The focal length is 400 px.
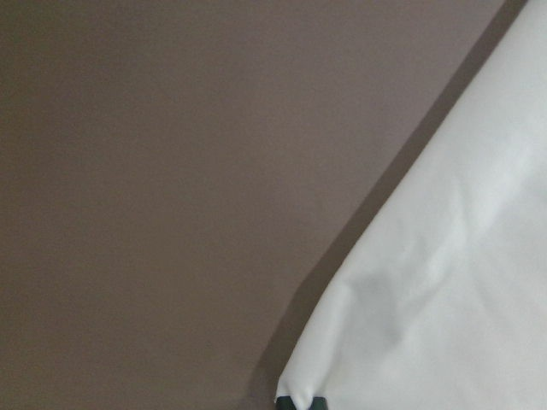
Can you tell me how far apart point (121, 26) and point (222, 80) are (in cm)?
4.5

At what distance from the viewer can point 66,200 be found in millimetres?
155

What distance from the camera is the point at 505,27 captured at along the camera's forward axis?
0.174m

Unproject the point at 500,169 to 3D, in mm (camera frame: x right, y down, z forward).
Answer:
(97, -16, 171)

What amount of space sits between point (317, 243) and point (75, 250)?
0.096 m

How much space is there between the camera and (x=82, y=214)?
0.155 m

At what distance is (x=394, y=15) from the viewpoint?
0.169 metres

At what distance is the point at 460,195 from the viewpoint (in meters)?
0.169

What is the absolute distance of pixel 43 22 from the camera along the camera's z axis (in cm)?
15.5

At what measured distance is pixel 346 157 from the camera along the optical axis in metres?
0.167

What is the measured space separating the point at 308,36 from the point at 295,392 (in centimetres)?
14.2

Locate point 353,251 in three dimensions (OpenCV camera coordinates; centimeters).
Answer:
(3.3, 1.8, 16.4)

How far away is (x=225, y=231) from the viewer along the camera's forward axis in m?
0.161

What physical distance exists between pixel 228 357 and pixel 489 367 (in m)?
0.111

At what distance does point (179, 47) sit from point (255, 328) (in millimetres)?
118

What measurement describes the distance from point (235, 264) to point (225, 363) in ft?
0.132

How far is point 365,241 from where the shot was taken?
16.5 centimetres

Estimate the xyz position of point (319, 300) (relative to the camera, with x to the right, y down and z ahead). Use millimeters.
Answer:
(19, 38, 164)
